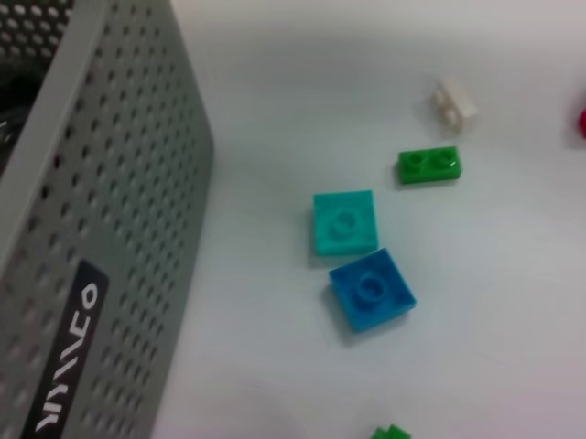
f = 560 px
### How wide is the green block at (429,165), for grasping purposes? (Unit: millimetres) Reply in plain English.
I'd say 18 mm.

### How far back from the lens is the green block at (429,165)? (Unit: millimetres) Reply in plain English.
It's 300 mm away.

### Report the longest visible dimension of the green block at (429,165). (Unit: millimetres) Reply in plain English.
That's around 33 mm.

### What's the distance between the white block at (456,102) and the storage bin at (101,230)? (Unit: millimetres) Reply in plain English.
Looks like 216 mm.

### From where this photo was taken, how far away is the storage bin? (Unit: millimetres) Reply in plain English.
Roughly 185 mm from the viewpoint.

